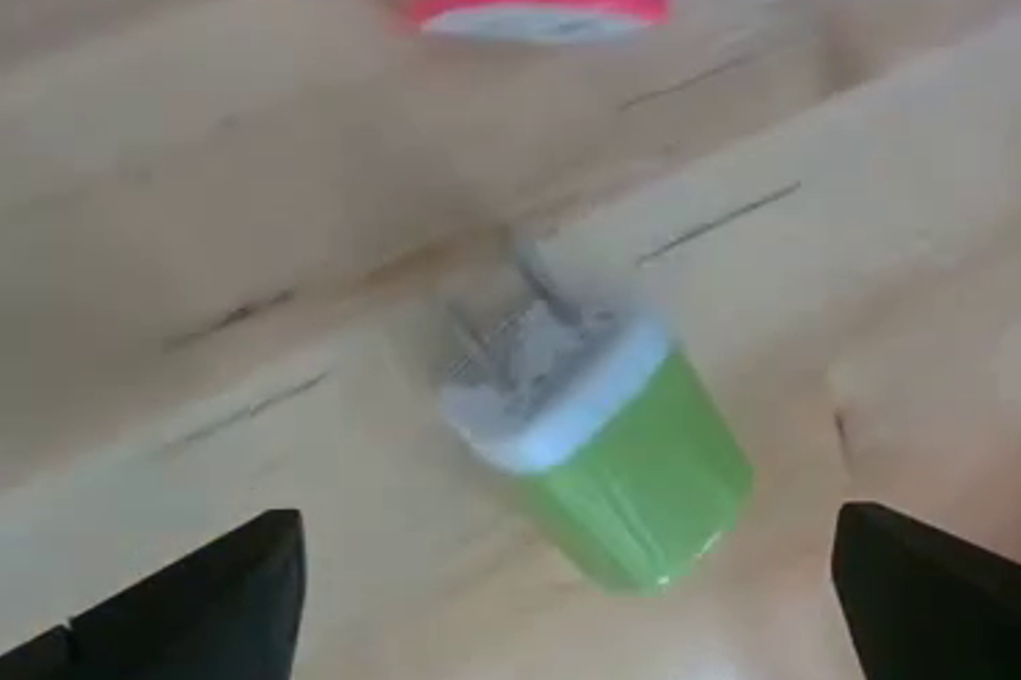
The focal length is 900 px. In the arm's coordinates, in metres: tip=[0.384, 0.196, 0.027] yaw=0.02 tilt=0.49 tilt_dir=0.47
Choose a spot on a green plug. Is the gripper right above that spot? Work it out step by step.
Green plug: pixel (604, 466)
Where the gripper would land: (526, 514)
Gap right in the picture ≈ 0.009 m
Gap up in the picture ≈ 0.007 m
Picture right, in the arm's axes = (cos(yaw), sin(yaw)) = (cos(0.02), sin(0.02)) = (1.000, 0.020)
Picture up, in the arm's axes = (-sin(yaw), cos(yaw)) = (-0.020, 1.000)
Move = gap right · picture right + gap up · picture up = 0.009 · (1.000, 0.020) + 0.007 · (-0.020, 1.000) = (0.009, 0.007) m
Target = tip + move = (0.384, 0.196) + (0.009, 0.007) = (0.393, 0.203) m
Distance to move = √(0.009² + 0.007²) = 0.011 m
Lined up (within 0.02 m)? 0.011 < 0.02, so yes
